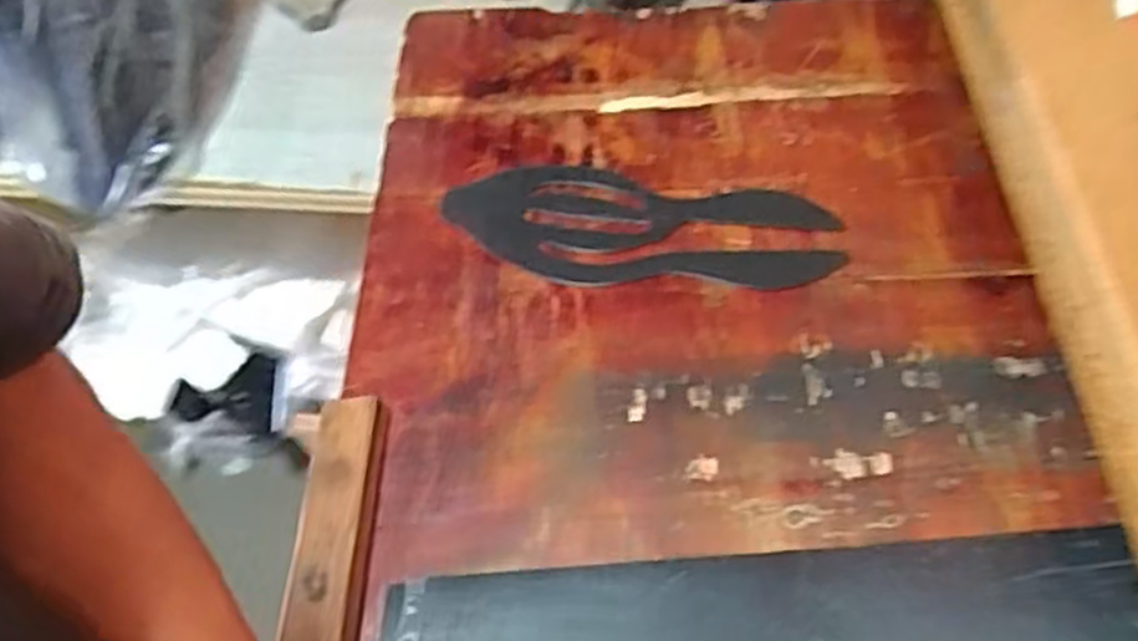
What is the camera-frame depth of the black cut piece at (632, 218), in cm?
63.6
